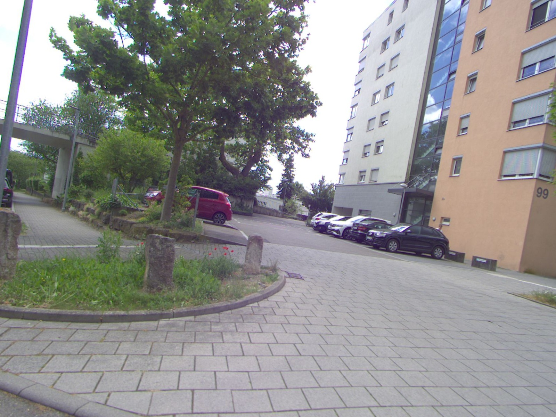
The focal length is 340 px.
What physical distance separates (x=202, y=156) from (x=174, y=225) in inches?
934

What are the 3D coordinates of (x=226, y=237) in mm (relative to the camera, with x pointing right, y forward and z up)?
(-1671, 11022, -905)

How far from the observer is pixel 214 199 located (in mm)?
15091

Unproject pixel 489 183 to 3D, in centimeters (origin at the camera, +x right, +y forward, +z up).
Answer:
(1245, 1998, 141)

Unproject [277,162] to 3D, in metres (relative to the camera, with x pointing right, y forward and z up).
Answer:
(-0.07, 32.65, 4.23)

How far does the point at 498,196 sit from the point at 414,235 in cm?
632

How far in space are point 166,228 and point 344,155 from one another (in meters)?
34.6

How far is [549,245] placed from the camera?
17474 millimetres

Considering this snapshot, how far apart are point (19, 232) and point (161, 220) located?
22.1ft

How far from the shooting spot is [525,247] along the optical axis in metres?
17.1

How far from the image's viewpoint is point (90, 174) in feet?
85.1

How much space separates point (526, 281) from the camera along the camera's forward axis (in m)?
12.6

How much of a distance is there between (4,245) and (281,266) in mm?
5078

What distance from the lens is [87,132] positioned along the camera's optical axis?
1326 inches

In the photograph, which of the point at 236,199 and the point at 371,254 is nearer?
the point at 371,254

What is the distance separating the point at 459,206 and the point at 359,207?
557 inches

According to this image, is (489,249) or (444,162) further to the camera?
(444,162)

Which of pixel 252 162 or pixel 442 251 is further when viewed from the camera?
pixel 252 162

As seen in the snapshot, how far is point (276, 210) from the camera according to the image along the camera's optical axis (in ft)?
162

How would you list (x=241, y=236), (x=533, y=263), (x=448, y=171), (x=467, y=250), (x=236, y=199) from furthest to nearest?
(x=236, y=199) → (x=448, y=171) → (x=467, y=250) → (x=533, y=263) → (x=241, y=236)

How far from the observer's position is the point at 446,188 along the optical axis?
23.5 m

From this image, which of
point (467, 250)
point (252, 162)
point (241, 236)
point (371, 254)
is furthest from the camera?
point (252, 162)

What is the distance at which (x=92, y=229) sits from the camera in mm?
12872
